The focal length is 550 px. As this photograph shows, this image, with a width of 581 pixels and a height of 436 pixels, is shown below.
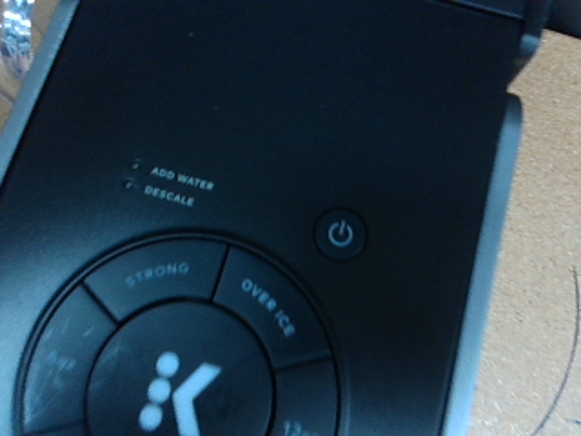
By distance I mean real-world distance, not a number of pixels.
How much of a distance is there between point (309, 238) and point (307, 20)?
5.6cm

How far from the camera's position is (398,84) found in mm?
136

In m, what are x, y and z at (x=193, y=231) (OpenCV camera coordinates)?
(-0.024, 0.003, 0.126)

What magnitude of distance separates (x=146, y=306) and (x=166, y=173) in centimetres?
3.1

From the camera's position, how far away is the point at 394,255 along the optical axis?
0.411 ft

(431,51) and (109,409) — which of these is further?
(431,51)

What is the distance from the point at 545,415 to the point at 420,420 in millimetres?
348

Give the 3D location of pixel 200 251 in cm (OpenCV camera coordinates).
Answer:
(-2.2, 0.8, 12.4)

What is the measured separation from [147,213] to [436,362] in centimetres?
7.2

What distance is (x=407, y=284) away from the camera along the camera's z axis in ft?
0.406

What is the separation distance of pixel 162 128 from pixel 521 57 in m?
0.091

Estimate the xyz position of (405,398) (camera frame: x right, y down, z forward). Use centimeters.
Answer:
(2.2, 3.8, 11.8)

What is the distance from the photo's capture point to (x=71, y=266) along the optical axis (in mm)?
124

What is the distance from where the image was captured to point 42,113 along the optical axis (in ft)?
0.436

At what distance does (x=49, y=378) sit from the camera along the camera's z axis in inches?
4.62

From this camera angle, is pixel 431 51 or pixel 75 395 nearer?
pixel 75 395

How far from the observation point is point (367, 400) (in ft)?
0.385

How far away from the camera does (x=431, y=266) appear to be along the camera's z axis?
12.5 cm

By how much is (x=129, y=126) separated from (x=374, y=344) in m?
0.076

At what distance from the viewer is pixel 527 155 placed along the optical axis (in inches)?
17.87
